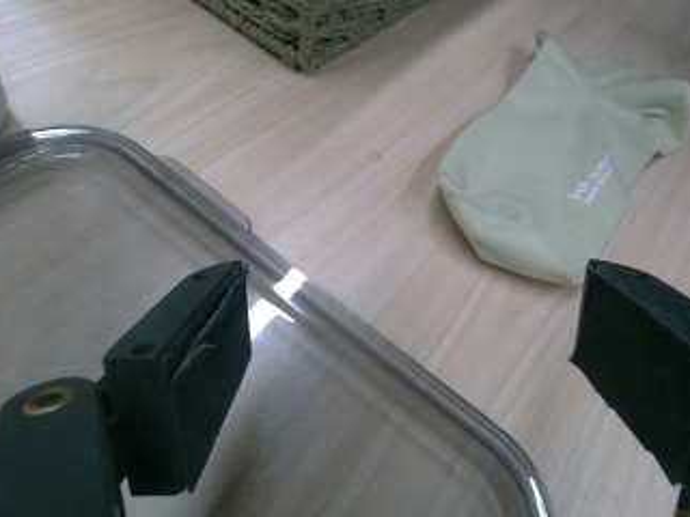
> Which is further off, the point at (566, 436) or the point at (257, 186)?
Probably the point at (257, 186).
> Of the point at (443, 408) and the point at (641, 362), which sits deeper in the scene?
The point at (443, 408) is the more distant one.
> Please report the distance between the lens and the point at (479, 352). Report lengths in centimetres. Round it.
I'd estimate 15 centimeters.
